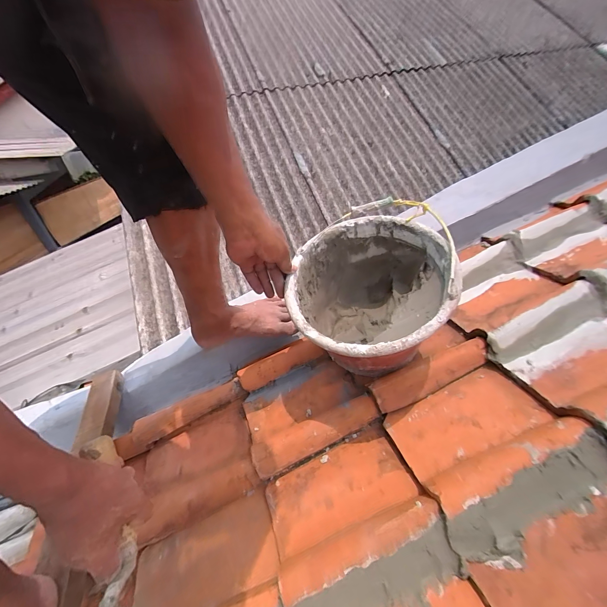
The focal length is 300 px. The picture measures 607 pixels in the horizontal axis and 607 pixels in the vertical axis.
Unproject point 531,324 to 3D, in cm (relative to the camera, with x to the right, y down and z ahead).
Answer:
(41.3, 3.8, 55.1)

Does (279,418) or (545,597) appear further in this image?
(279,418)

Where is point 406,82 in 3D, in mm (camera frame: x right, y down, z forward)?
(758, -1634, 2251)

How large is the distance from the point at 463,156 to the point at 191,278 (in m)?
2.074

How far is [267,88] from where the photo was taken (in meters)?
2.069

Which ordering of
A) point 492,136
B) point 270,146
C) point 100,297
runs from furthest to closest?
1. point 100,297
2. point 492,136
3. point 270,146

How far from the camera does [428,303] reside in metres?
0.498

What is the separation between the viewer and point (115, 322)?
209.7 centimetres

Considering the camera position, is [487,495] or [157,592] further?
[157,592]

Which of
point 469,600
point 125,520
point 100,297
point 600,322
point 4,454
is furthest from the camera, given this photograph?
point 100,297

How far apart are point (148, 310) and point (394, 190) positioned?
4.813 feet

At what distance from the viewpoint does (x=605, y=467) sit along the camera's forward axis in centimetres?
39.9

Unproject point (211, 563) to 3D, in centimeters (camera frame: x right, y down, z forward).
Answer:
(-14.0, 39.5, 46.3)

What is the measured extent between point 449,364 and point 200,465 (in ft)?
1.634

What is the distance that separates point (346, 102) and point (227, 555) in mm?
2443

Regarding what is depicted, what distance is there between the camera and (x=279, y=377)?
66.0cm

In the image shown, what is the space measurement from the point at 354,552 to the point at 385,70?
2815mm

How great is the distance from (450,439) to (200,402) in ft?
1.572

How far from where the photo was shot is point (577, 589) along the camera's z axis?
1.085 ft

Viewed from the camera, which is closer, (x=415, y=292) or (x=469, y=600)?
(x=469, y=600)

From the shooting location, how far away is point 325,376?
0.633 m

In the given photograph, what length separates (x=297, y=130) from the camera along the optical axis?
6.294 feet

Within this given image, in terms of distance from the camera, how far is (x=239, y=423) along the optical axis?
2.098ft
